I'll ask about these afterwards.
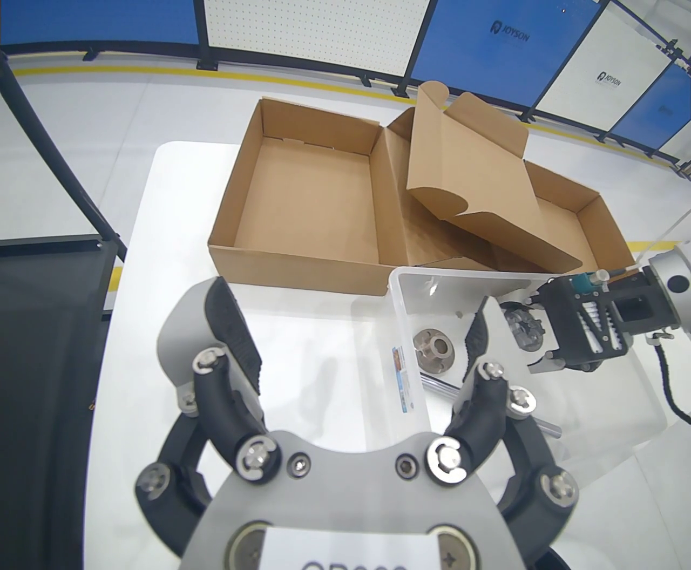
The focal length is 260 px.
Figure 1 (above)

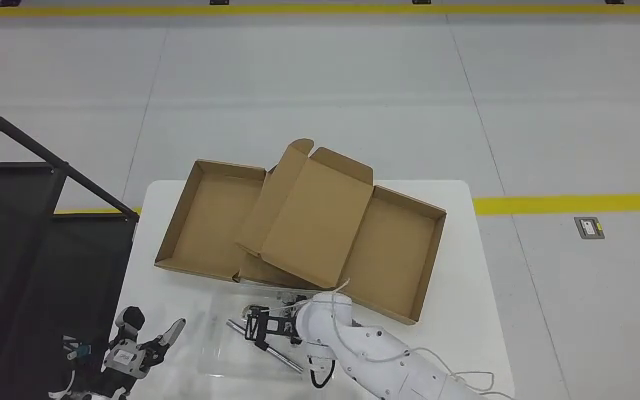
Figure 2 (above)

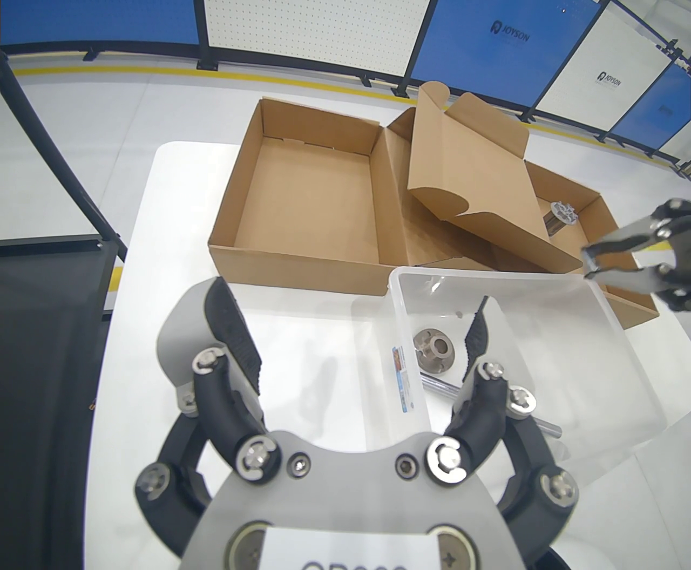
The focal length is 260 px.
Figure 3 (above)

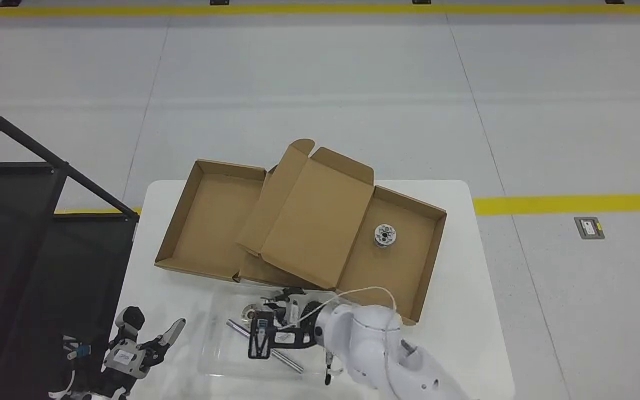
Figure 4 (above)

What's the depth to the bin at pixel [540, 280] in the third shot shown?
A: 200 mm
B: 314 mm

B

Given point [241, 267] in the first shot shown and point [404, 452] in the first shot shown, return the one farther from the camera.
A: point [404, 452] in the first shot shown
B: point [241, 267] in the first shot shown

B

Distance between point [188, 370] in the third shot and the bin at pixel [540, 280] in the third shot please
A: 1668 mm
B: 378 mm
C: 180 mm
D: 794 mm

B

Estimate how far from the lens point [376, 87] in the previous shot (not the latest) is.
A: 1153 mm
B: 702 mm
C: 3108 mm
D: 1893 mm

D

